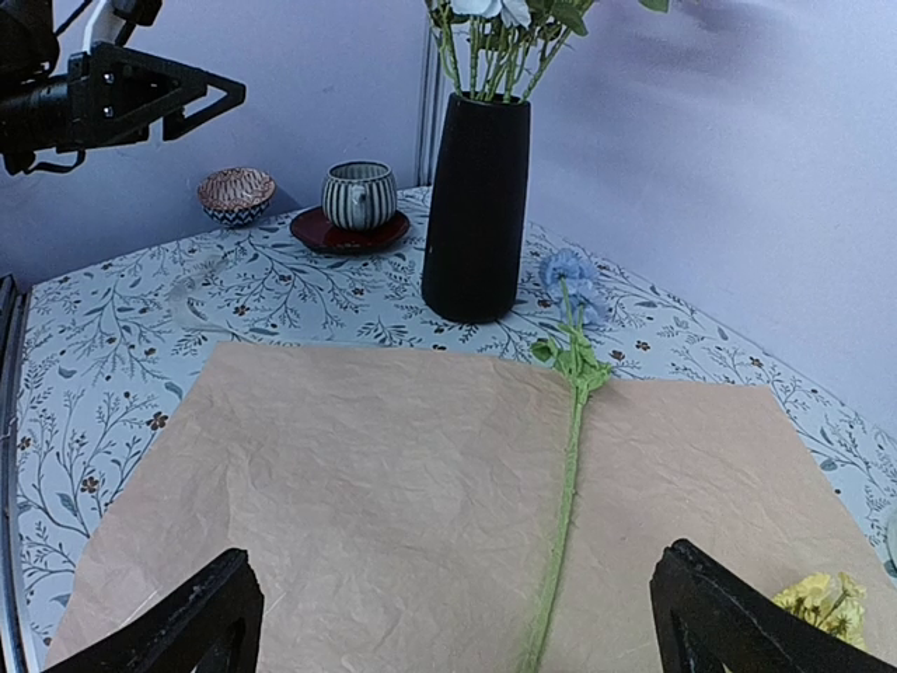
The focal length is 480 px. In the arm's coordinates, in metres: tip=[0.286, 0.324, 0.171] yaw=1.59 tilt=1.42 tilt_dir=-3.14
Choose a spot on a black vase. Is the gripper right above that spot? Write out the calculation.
Black vase: at (478, 211)
Spot straight below the gripper: below the picture
Offset right in the picture ≈ 0.029 m
Offset up in the picture ≈ 0.346 m
Picture right, in the arm's axes = (cos(yaw), sin(yaw)) = (cos(1.59), sin(1.59)) = (-0.019, 1.000)
Picture up, in the arm's axes = (-sin(yaw), cos(yaw)) = (-1.000, -0.019)
Move = offset right × picture right + offset up × picture up = 0.029 × (-0.019, 1.000) + 0.346 × (-1.000, -0.019) = (-0.347, 0.022) m
Target = tip + move = (0.286, 0.324) + (-0.347, 0.022) = (-0.061, 0.346) m
Length of the move = √((-0.347)² + 0.022²) = 0.348 m
Lined up (within 0.02 m)? 0.348 ≥ 0.02, so no
